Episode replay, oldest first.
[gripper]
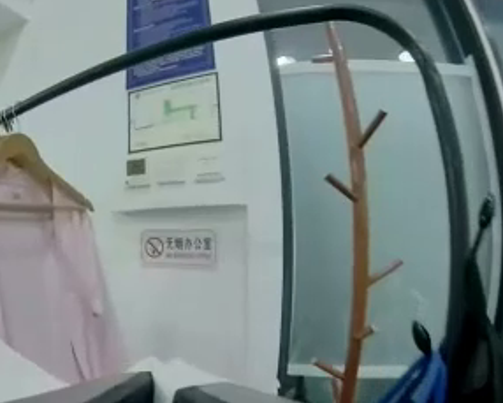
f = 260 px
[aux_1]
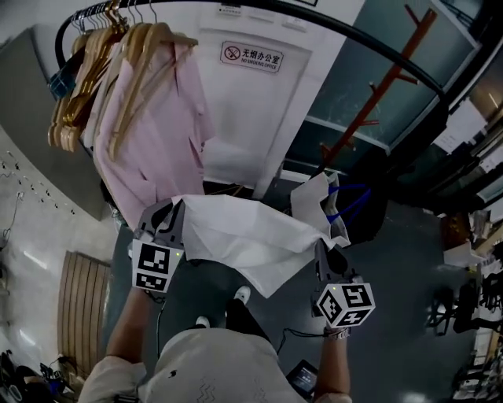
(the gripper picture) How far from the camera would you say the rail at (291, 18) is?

35.3 centimetres

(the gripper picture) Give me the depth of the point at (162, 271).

78.6 centimetres

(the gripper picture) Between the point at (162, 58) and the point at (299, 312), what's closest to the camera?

the point at (162, 58)

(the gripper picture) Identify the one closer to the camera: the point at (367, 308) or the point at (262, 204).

the point at (367, 308)

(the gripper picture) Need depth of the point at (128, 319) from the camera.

78.4 centimetres

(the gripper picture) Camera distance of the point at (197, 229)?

78.5 centimetres

